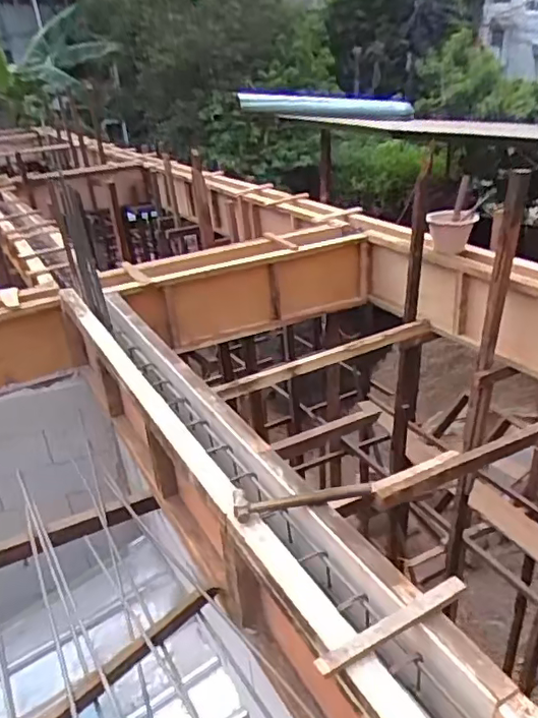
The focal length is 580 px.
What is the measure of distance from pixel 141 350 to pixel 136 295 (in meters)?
0.604

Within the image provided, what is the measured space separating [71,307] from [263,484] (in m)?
1.284

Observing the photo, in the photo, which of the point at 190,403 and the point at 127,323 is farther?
the point at 127,323

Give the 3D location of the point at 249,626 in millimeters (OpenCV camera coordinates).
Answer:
(-48, 663, 1361)

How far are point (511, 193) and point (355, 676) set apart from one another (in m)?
1.939

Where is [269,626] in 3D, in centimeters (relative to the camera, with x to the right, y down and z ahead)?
(-0.1, 64.3, 131.9)

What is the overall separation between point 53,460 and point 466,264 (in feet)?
6.877

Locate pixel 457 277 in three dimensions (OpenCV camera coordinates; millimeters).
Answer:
(875, -369, 2717)

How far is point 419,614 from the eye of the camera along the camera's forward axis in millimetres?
961

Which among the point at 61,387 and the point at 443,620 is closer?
the point at 443,620

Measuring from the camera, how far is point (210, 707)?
2031 mm

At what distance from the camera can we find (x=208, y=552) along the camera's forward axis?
167.8cm

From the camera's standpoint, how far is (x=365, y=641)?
0.929 m

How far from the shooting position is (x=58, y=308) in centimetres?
254.8

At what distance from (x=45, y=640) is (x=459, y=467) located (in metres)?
1.964

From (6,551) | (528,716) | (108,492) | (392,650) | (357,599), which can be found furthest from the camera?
(108,492)

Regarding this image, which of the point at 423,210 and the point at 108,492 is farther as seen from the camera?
the point at 423,210

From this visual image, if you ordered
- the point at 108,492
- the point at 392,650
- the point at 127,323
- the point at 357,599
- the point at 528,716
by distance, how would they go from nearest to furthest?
1. the point at 528,716
2. the point at 392,650
3. the point at 357,599
4. the point at 108,492
5. the point at 127,323

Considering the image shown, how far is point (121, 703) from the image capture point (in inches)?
81.51

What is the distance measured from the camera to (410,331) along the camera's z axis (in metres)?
2.862

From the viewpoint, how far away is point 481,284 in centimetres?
271.6

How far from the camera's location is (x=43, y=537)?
5.813ft

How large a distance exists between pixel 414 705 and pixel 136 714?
164.1cm
